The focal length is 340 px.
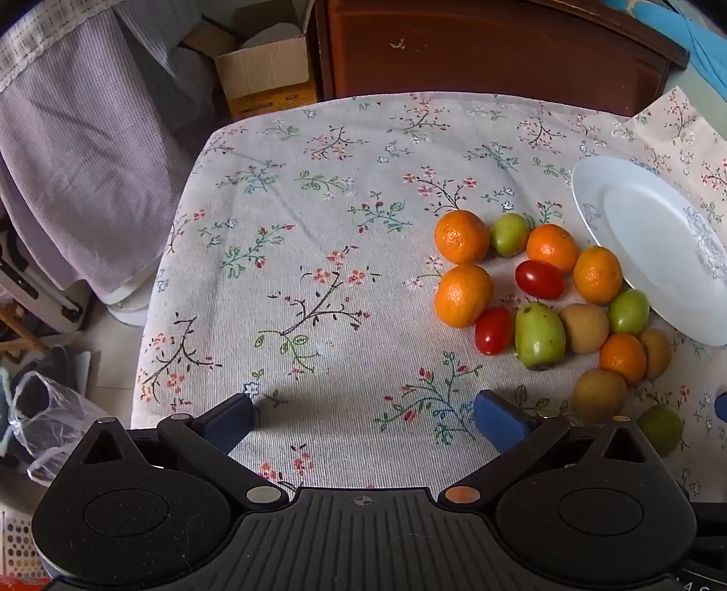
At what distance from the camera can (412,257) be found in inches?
7.79

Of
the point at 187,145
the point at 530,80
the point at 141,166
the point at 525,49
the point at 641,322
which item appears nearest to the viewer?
the point at 641,322

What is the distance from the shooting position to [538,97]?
0.293 meters

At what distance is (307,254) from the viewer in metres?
0.201

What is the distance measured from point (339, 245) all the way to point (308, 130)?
0.504 feet

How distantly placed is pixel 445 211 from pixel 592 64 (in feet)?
0.989

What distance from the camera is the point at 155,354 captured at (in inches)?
6.45

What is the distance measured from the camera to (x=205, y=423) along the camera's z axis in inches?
3.71

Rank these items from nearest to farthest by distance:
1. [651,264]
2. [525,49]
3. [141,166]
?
[651,264] < [525,49] < [141,166]

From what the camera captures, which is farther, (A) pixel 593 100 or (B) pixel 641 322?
(A) pixel 593 100

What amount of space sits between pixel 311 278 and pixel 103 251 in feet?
1.291

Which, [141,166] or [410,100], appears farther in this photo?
[141,166]

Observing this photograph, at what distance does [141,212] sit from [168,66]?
20.7 cm

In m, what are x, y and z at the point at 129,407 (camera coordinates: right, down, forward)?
(-0.413, 0.164, 0.476)

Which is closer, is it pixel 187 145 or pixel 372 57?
pixel 372 57

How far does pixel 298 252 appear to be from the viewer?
202mm

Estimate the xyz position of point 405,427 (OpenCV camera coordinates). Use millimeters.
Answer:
(18, 51, 145)

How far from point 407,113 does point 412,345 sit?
24.2 centimetres

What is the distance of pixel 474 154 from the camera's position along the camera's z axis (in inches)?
9.84

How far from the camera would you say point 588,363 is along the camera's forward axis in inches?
6.07

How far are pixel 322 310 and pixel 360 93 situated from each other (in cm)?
24.8

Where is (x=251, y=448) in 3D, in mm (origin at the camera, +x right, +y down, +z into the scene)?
(-51, 61, 140)

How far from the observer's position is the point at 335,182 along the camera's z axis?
0.237 metres
